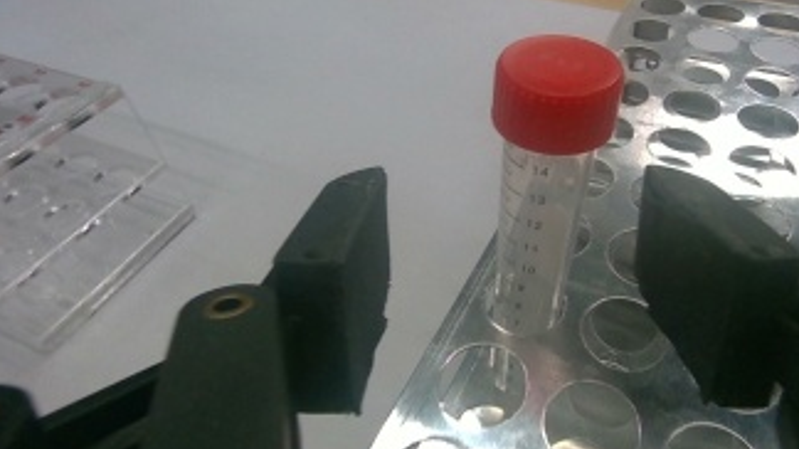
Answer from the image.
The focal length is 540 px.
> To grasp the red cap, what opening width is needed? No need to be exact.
I'd say 20 millimeters.
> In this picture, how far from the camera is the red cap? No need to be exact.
I'd estimate 82 millimeters.
